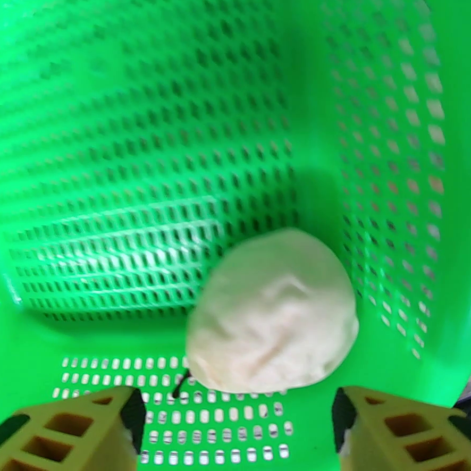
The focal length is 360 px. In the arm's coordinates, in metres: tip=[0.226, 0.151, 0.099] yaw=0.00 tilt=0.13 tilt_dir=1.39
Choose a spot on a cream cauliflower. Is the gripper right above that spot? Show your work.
Cream cauliflower: at (275, 312)
Where the gripper would land: (245, 300)
Gap right in the image ≈ 0.010 m
Gap up in the image ≈ -0.002 m
Image right, in the arm's axes = (cos(yaw), sin(yaw)) = (cos(0.00), sin(0.00)) = (1.000, 0.000)
Image up, in the arm's axes = (-sin(yaw), cos(yaw)) = (0.000, 1.000)
Move = gap right × image right + gap up × image up = 0.010 × (1.000, 0.000) + (-0.002) × (0.000, 1.000) = (0.010, -0.002) m
New position = tip + move = (0.226, 0.151) + (0.010, -0.002) = (0.236, 0.149) m
Length of the move = √(0.010² + (-0.002)²) = 0.010 m
Lined up (within 0.02 m)? 0.010 < 0.02, so yes
